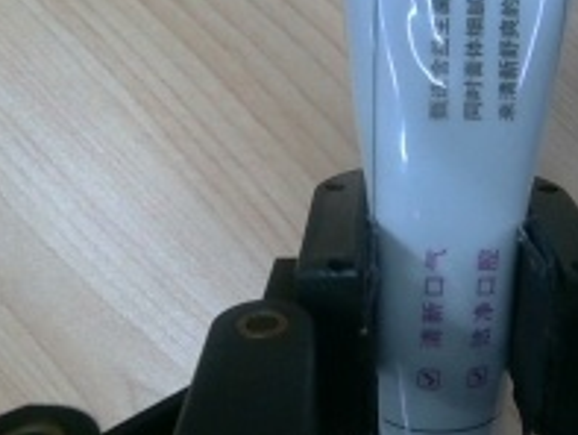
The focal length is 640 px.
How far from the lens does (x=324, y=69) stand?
173 millimetres

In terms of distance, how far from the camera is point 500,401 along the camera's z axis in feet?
0.298

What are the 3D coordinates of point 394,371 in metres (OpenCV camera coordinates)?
(0.015, 0.022, 0.089)

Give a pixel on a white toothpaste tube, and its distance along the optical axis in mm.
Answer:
(462,33), 73 mm

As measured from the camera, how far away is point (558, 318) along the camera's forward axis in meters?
0.073

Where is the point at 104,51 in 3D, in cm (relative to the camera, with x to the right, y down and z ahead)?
(-5.0, -4.6, 18.3)

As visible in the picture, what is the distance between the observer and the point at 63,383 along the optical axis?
0.181 meters

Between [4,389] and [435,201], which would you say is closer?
[435,201]

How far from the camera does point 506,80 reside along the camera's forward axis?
74 mm

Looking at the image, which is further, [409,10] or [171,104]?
[171,104]

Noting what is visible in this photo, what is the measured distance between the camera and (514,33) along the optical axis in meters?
0.072

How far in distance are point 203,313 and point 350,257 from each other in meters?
0.103

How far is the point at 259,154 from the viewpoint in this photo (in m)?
0.175

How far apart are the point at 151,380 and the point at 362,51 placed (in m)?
0.125

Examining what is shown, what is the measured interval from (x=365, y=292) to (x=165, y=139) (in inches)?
4.46

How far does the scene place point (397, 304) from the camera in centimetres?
8.6

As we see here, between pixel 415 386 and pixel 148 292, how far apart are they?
0.105 m
